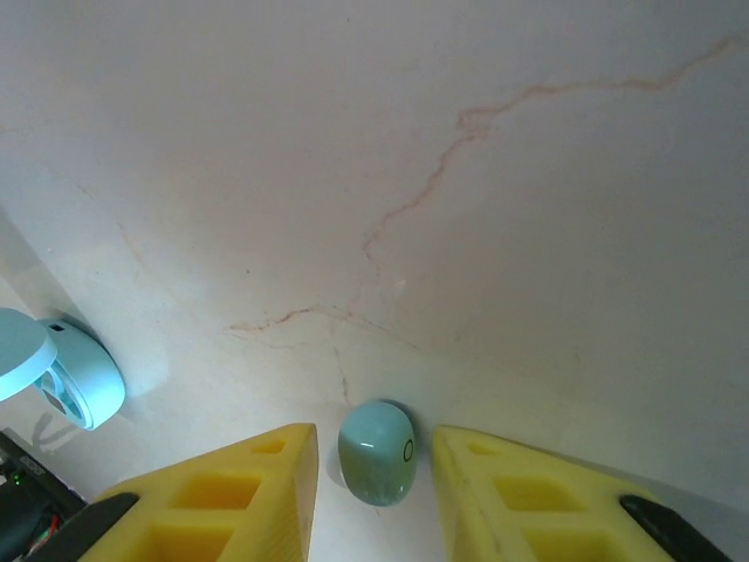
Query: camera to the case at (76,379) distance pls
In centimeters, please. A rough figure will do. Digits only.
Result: 17
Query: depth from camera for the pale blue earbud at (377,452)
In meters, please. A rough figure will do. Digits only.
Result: 0.08
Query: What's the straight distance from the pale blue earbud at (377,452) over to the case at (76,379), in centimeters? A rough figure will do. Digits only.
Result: 14
